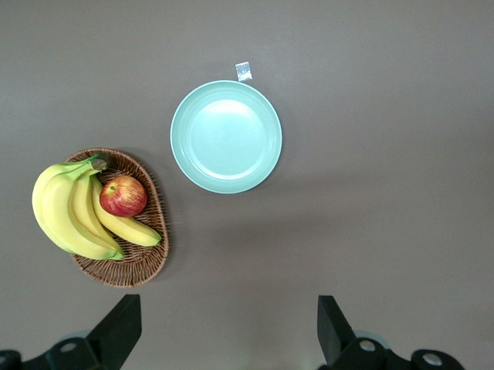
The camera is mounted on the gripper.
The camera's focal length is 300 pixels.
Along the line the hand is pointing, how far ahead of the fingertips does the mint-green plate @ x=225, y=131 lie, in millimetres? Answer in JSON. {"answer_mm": 392}
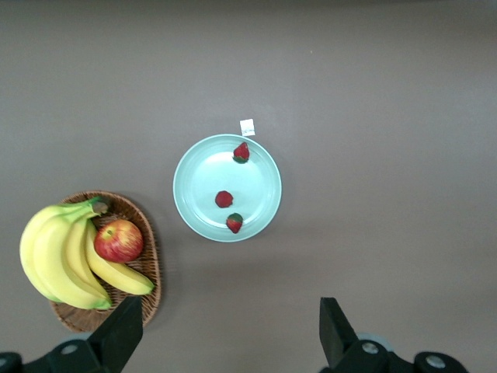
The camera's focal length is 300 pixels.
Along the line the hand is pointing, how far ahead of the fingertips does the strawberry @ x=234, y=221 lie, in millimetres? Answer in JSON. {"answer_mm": 385}
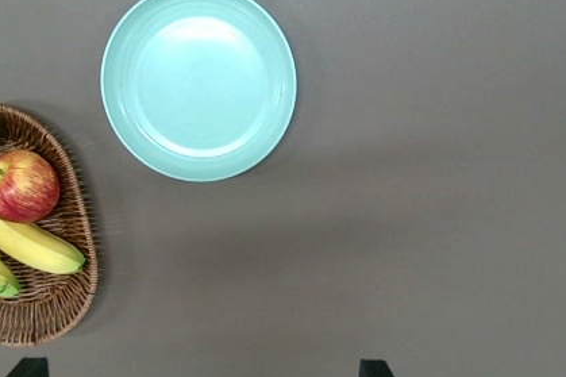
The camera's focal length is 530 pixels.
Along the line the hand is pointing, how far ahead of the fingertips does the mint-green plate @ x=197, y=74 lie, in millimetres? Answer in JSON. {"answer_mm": 391}
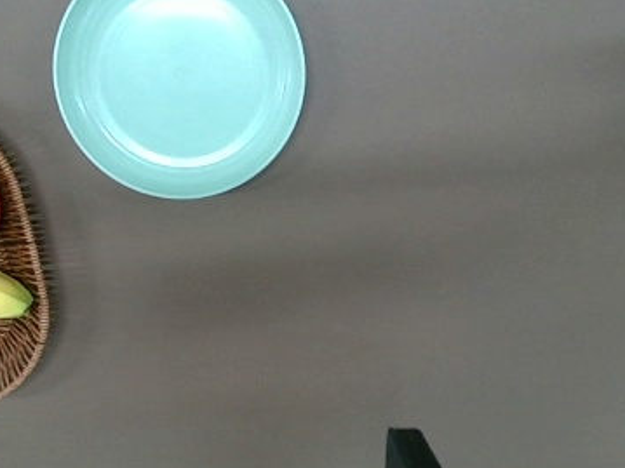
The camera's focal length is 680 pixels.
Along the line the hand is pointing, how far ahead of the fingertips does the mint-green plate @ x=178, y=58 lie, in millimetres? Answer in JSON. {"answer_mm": 391}
